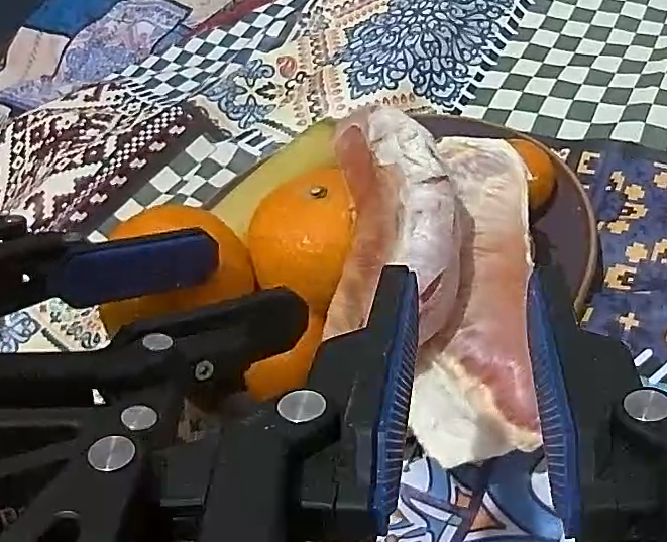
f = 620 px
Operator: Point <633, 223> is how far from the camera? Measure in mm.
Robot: 240
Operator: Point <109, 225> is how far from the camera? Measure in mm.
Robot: 339
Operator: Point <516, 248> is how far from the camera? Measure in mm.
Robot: 196
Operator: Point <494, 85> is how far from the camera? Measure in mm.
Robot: 329
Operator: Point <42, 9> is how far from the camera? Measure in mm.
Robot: 918
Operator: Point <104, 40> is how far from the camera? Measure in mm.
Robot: 877
